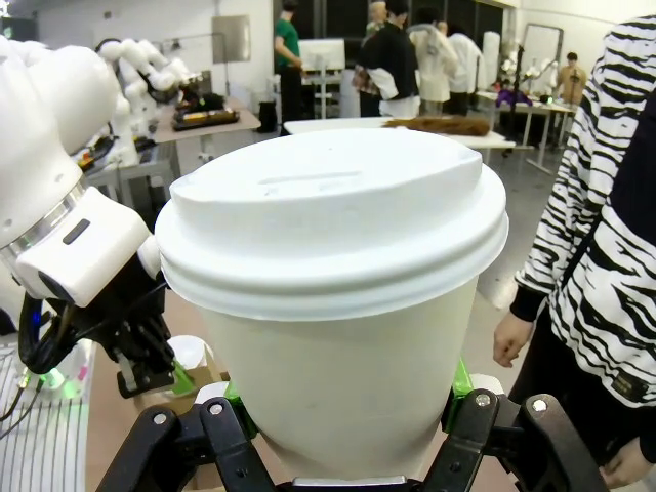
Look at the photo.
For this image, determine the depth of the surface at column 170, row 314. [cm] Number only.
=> 71.6
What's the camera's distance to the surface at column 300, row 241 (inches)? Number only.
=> 2.4
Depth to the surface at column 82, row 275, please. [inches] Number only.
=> 6.6
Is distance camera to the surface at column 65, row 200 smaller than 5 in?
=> no
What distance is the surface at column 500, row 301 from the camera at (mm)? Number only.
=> 2085
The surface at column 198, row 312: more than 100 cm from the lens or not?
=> no
